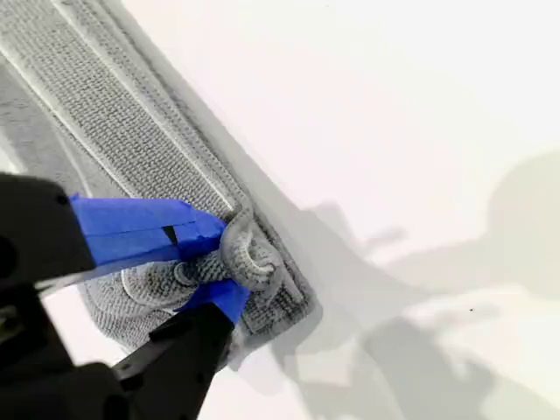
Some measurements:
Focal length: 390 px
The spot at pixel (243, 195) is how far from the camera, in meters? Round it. I'd say 0.15 m.
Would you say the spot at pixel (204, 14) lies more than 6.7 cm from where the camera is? yes
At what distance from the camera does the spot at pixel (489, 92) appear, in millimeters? I'd say 125 mm.
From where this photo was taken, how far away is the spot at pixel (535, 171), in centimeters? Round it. It's about 13 cm away.
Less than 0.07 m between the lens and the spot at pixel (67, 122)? no
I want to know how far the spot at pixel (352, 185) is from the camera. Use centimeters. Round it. About 15 cm from the camera.
